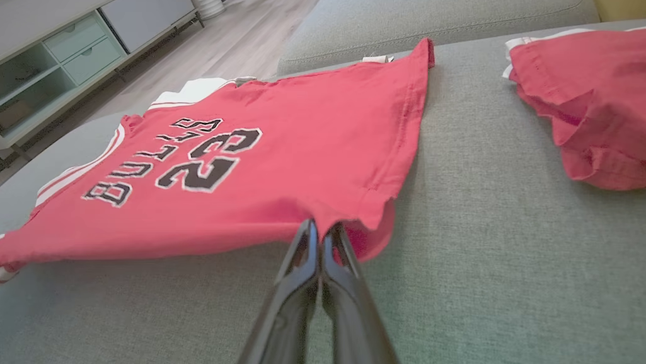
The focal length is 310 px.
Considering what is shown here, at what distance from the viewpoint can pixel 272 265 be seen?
202 millimetres

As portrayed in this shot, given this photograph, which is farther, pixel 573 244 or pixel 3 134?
pixel 3 134

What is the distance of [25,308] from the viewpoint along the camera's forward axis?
256 mm

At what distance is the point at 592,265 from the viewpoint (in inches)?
5.84

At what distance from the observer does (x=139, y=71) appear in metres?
2.43

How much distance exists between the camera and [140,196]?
255 millimetres

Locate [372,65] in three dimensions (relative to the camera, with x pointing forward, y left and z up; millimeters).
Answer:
(333, -51, 120)

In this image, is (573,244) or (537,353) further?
(573,244)

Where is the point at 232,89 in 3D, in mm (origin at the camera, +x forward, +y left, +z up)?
(398, 114, 116)

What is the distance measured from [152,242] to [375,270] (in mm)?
140

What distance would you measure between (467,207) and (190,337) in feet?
0.62

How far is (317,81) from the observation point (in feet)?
1.18

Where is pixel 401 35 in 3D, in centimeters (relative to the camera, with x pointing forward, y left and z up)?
(53.4, -13.0, 24.4)

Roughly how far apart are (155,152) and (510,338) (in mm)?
332

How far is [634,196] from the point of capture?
0.545ft

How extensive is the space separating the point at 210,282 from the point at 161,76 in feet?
7.61

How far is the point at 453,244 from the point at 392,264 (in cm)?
3.6

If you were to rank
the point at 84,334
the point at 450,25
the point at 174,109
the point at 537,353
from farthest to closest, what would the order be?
the point at 450,25
the point at 174,109
the point at 84,334
the point at 537,353

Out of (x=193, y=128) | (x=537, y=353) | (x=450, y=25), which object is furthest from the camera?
(x=450, y=25)

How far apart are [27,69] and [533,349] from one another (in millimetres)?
2545

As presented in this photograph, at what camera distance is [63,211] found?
271mm

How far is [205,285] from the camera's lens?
208 mm

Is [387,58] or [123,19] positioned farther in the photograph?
[123,19]
